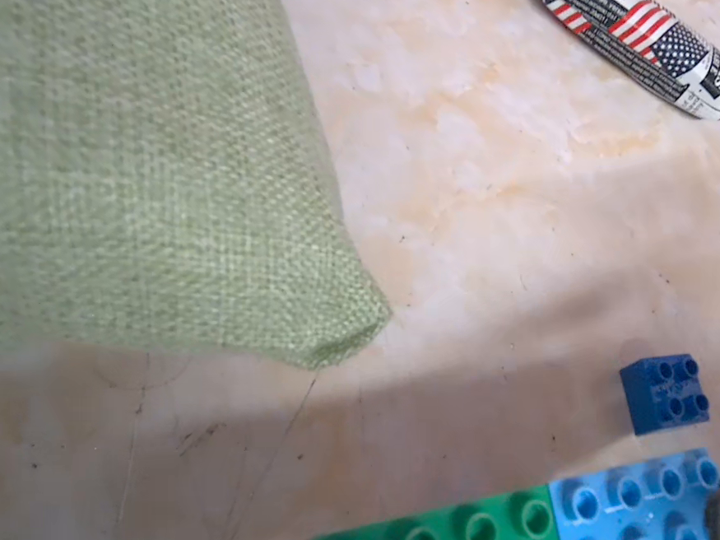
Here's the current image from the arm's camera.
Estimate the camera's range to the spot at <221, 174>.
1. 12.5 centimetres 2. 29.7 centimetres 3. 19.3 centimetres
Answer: 1
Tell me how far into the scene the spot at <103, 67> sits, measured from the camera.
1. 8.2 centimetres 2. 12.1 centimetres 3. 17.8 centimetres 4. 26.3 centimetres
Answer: 2
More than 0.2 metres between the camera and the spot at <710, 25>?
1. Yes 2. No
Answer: 1
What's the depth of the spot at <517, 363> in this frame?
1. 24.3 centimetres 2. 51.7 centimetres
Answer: 1
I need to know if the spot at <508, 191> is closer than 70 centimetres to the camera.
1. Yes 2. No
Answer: 1
